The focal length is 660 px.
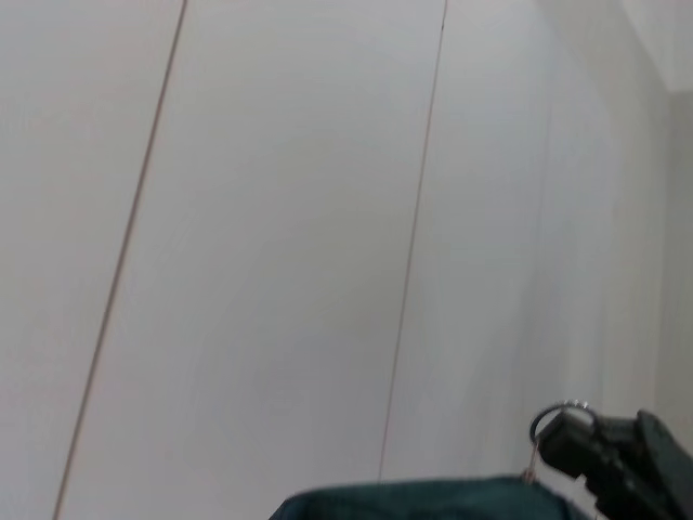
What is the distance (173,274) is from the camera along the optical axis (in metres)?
0.537

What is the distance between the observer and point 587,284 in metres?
1.251

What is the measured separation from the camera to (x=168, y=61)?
536 millimetres

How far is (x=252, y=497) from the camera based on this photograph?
1.963ft

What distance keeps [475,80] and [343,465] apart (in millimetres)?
556

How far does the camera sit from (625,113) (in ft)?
4.730

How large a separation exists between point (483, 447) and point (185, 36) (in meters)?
0.670

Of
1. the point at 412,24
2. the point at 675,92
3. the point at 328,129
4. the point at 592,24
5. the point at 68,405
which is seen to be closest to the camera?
the point at 68,405

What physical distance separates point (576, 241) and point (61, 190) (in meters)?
0.972

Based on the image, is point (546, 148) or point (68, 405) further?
point (546, 148)

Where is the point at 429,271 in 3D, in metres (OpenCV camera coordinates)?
(0.114, 0.010, 0.832)

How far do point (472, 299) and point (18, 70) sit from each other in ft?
2.100

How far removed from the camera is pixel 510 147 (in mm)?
1011

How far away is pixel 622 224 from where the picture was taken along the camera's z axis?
1.414 m

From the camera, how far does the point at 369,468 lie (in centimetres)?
73.0

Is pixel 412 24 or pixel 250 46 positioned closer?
pixel 250 46

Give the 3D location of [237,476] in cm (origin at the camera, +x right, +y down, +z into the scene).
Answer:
(-9.0, 18.8, 58.4)

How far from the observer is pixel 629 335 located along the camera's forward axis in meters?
1.443

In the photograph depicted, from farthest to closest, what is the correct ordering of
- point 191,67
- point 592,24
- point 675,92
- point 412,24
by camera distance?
point 675,92, point 592,24, point 412,24, point 191,67

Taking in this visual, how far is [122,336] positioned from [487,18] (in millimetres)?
719

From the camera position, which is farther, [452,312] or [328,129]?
[452,312]

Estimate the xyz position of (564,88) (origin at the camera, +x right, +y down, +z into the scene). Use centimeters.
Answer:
(39.7, -30.9, 117.4)

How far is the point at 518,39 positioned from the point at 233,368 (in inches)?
28.75
